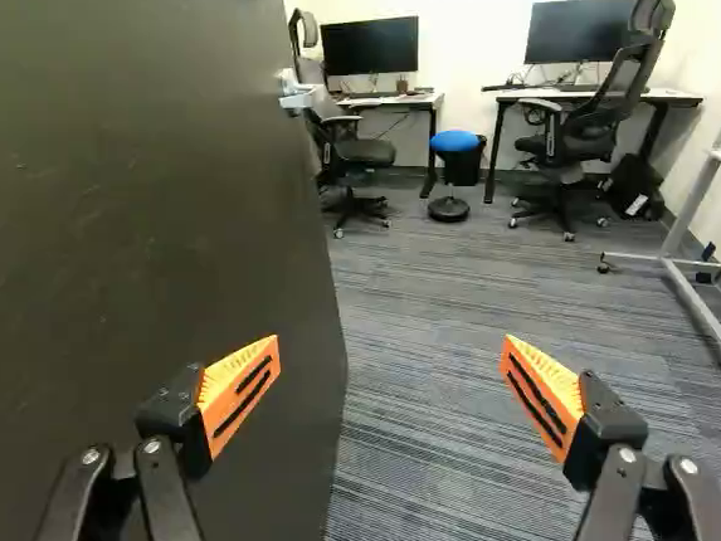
Prompt: distance from the silvery handle at x=296, y=97 to the surface at x=423, y=141?
Response: Approx. 266.8 cm

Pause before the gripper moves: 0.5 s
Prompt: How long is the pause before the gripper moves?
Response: The pause before the gripper moves is 0.5 s.

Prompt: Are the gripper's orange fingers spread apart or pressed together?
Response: Spread apart

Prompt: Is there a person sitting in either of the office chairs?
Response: No, nobody is.

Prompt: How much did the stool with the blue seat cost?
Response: The photo can't tell us what the stool cost.

Prompt: How far away does the silvery handle at x=296, y=97 sit from the point where this was shot?
Response: Approx. 53.8 cm

